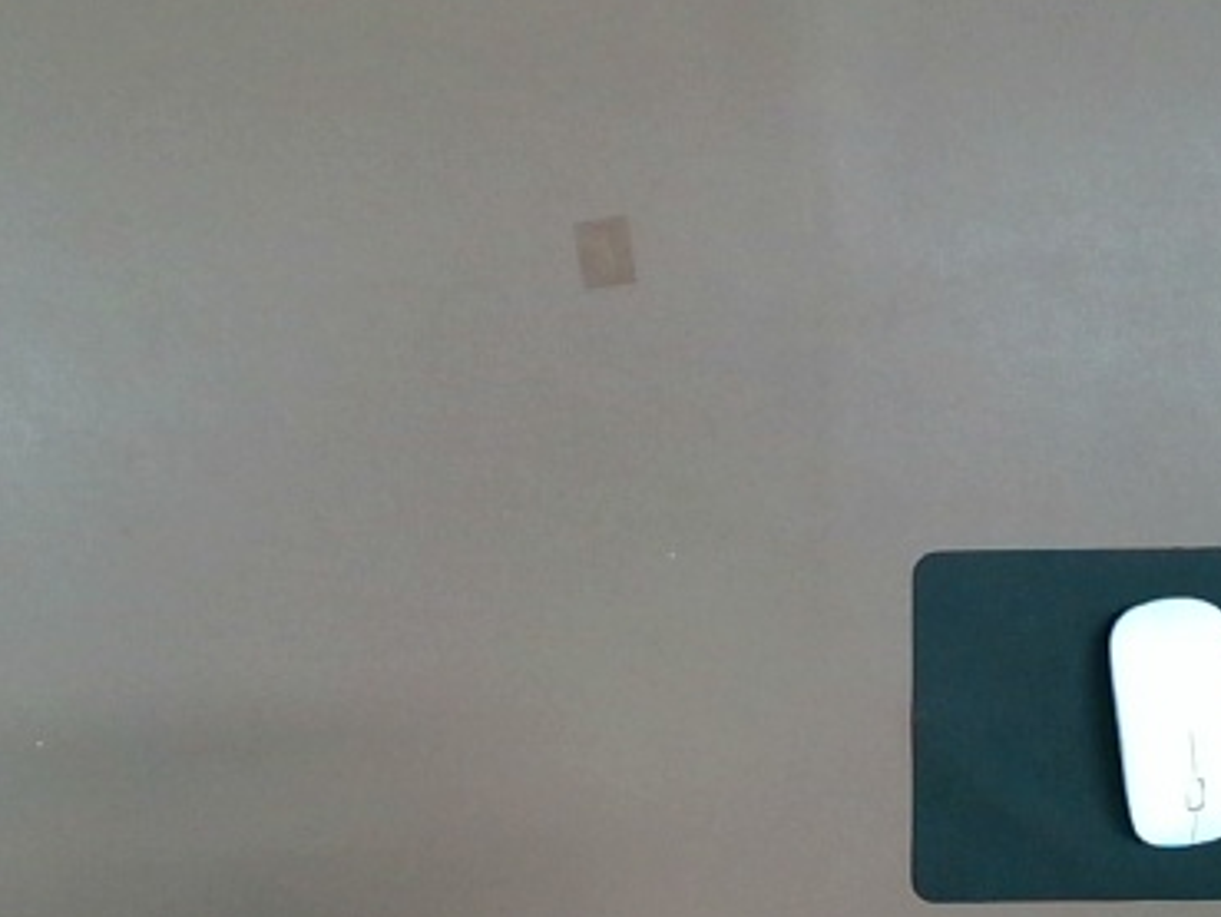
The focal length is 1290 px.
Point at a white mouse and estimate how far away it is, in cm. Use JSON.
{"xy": [1179, 676], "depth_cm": 56.0}
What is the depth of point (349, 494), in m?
0.58
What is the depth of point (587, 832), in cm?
59.4
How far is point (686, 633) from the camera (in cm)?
58.1
